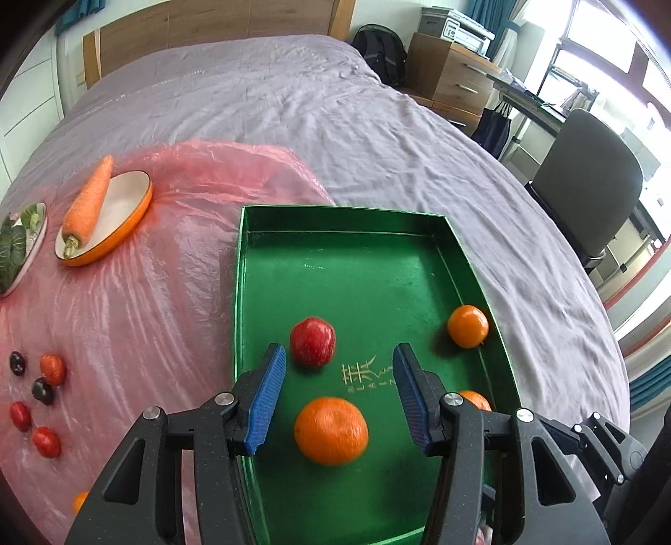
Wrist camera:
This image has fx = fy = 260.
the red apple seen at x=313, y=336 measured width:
31 mm
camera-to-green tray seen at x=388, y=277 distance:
247 mm
